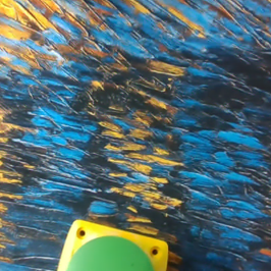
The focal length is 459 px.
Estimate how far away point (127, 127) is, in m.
0.40
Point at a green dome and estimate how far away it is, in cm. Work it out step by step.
Pixel: (114, 259)
Edge pixels: (74, 255), (151, 263)
Span in pixels = √((151 − 74)² + (263 − 255)²) = 77 px
True span ≈ 5.1 cm
Distance = focal length × true span ÷ span in pixels = 459 × 5.1 ÷ 77 = 30.4 cm
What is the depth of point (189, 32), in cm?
41.6
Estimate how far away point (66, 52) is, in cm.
41.2
